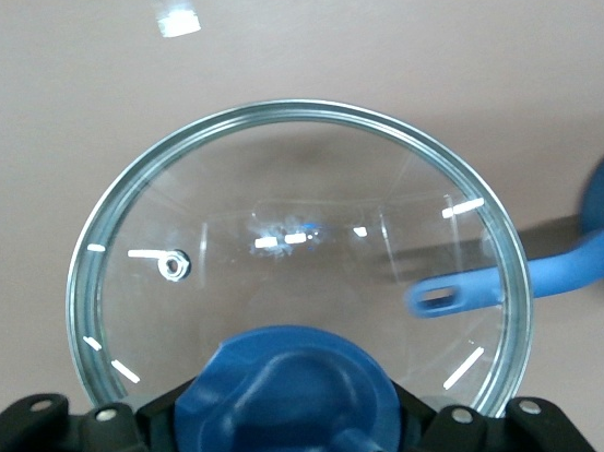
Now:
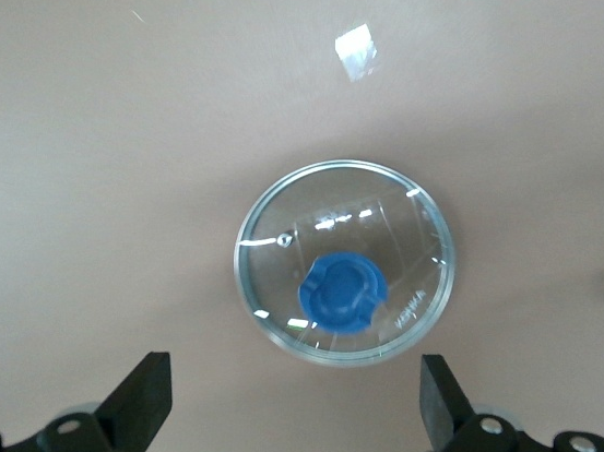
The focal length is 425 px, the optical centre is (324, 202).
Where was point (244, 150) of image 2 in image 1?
[41, 84]
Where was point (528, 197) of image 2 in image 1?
[312, 181]
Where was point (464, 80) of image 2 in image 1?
[265, 61]
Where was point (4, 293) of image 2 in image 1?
out of view
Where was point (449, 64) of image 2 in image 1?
[252, 43]
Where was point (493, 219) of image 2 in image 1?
[278, 197]
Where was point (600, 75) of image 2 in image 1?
[387, 84]
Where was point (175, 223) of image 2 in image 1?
out of view
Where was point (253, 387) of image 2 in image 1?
[34, 319]
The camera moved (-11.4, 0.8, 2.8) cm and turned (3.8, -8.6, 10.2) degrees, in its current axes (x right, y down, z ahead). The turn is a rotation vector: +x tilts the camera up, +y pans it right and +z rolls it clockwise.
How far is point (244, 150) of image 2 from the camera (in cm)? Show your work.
In image 1: (41, 84)
Lens distortion: small
Without the rotation = (41, 84) rotated by (-3.8, 8.6, -10.2) degrees = (116, 164)
Disparity in x = 116 - 244 = -128 px
Pixels from centre = 116 - 324 = -208 px
Depth = (focal length · move right - pixels from centre · move ahead) / disparity = (425 · (-11.4) - (-208) · 2.8) / (-128) = (-4845 - (-582.4)) / (-128) = -4262.6 / (-128) = 33.3 cm
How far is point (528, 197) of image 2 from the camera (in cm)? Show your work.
In image 1: (312, 181)
Lens distortion: small
Without the rotation = (312, 181) rotated by (-3.8, 8.6, -10.2) degrees = (375, 206)
Disparity in x = 375 - 528 = -153 px
Pixels from centre = 375 - 324 = 51 px
Depth = (focal length · move right - pixels from centre · move ahead) / disparity = (425 · (-11.4) - 51 · 2.8) / (-153) = (-4845 - 142.8) / (-153) = -4987.8 / (-153) = 32.6 cm
